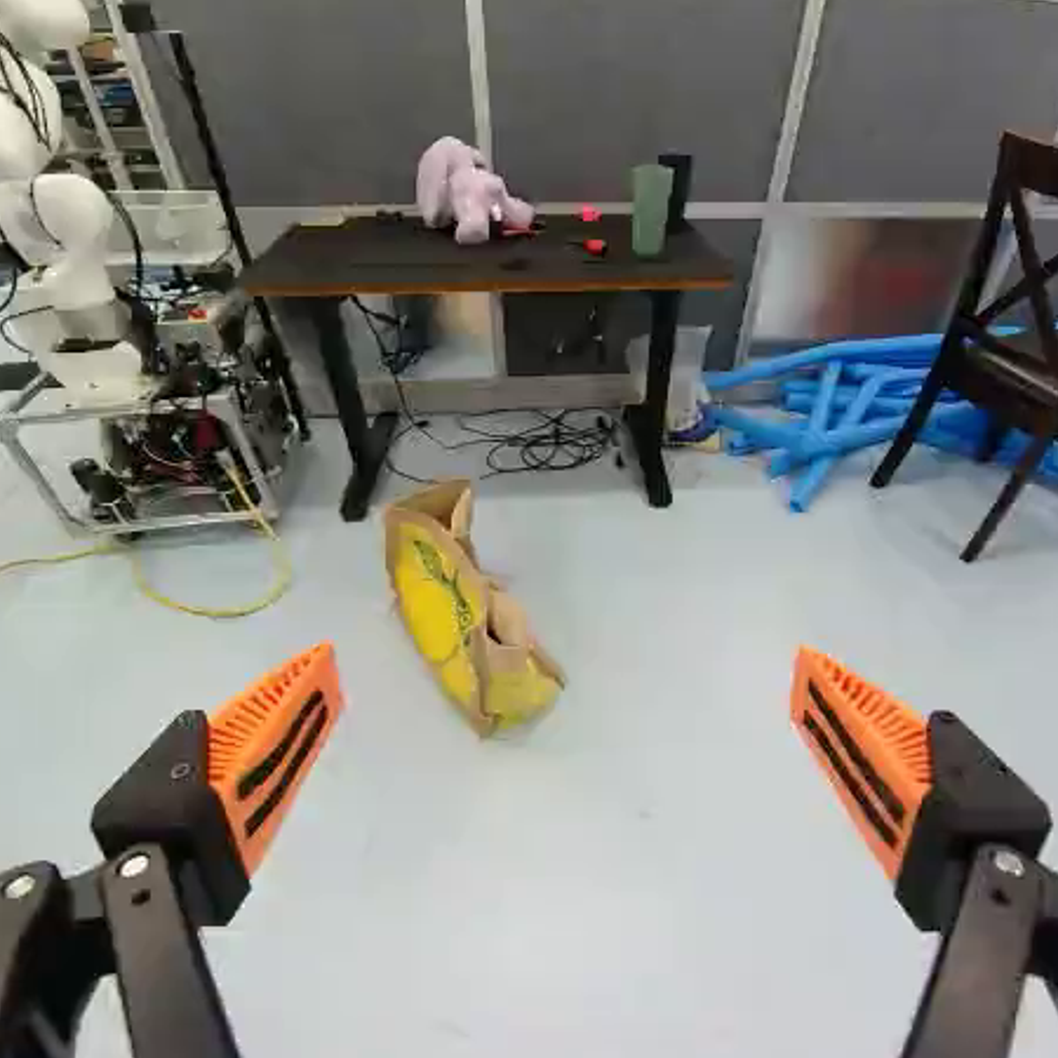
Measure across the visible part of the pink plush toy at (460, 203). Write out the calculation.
Real span: about 19.6 cm
Endpoints: (436, 227), (492, 174)
Span in pixels = sqrt((492 - 436)^2 + (227 - 174)^2) = 77 px
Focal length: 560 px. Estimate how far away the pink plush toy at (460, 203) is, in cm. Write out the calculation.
Distance from the camera = focal length * real span / span in pixels = 560 * 19.6 / 77 = 142.5 cm
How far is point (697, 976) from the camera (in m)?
0.807
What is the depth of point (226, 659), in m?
1.224
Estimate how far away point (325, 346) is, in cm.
141.0
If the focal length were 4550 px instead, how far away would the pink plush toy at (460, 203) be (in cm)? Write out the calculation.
Distance from the camera = focal length * real span / span in pixels = 4550 * 19.6 / 77 = 1158.2 cm
